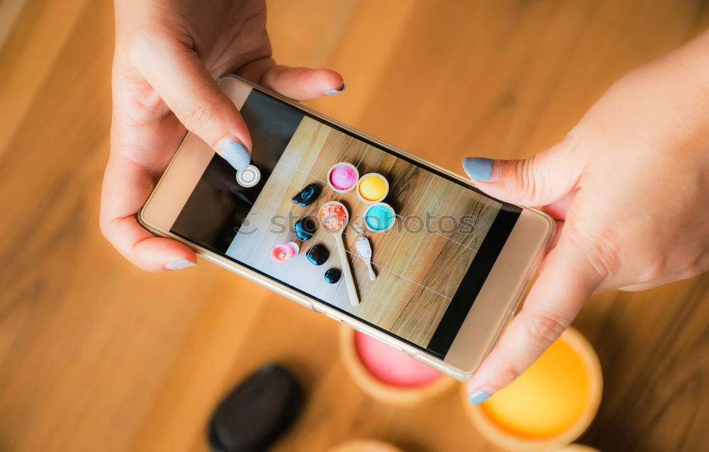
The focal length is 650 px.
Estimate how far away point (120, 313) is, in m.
0.308
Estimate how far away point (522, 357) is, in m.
0.229
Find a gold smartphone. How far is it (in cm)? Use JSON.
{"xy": [349, 208], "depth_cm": 25.6}
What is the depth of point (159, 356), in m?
0.300
